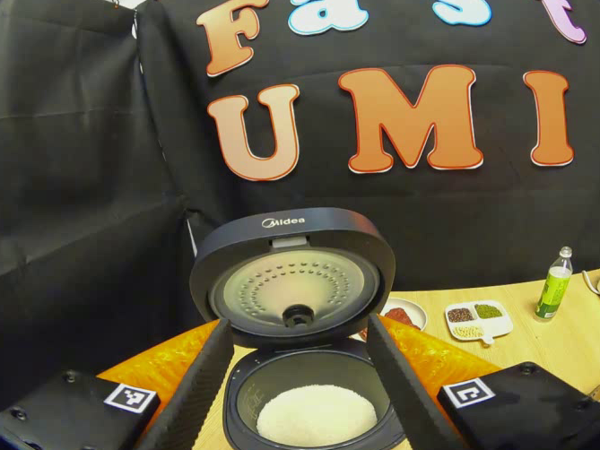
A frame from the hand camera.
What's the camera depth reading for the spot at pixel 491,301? 60.3 cm
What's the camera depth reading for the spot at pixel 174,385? 8.2 cm
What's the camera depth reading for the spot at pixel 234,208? 100.0 cm
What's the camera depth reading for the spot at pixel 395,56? 58.6 cm
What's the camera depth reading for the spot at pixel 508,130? 54.1 cm
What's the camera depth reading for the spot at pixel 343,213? 27.4 cm
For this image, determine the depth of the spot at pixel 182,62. 84.2 cm
